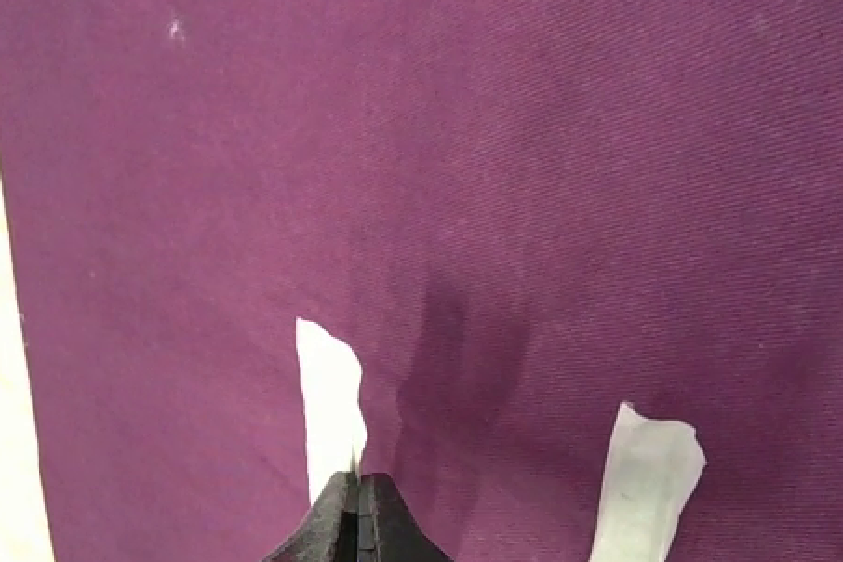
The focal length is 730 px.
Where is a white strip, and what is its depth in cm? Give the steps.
Pixel: (655, 456)
Edge pixels: (600, 509), (673, 528)
Apparent span = sqrt((673 - 600)^2 + (528 - 509)^2) = 75 px
Physical span ≈ 1.3 cm
Distance from the camera = focal length * physical span / apparent span = 730 * 1.3 / 75 = 12.7 cm
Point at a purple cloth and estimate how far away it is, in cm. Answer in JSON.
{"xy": [570, 175], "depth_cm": 12.4}
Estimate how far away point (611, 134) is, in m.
0.12
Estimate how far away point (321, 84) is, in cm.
15.3
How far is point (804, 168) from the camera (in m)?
0.10
